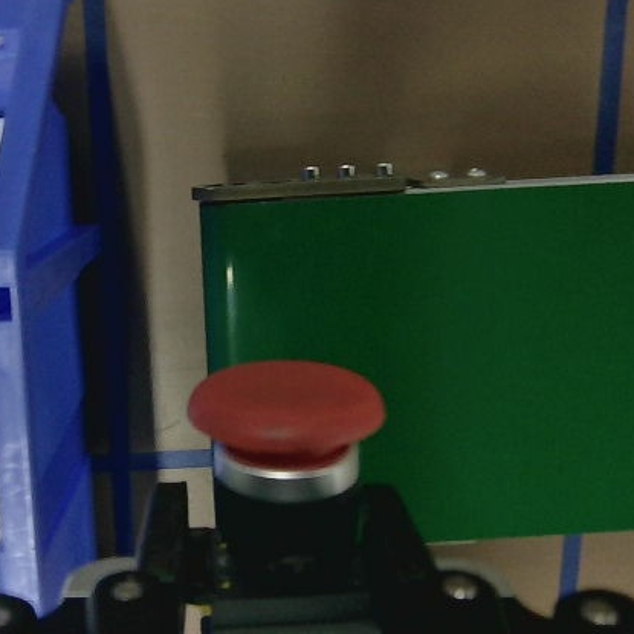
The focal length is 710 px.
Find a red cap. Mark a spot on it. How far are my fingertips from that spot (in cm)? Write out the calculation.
Where the fingertips would meet: at (285, 524), depth ≈ 16.0 cm
Red cap: at (278, 413), depth ≈ 13.9 cm
Ahead = object depth − fingertip depth = 13.9 − 16.0 = -2.1 cm
Right of the fingertips ≈ -0.3 cm
Down from the fingertips ≈ -2.9 cm
Straight-line distance = √(ahead² + right² + down²) = √((-2.1)² + (-0.3)² + (-2.9)²) = 3.6 cm
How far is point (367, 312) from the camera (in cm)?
25.6
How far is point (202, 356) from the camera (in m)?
0.336
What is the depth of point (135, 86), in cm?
30.8
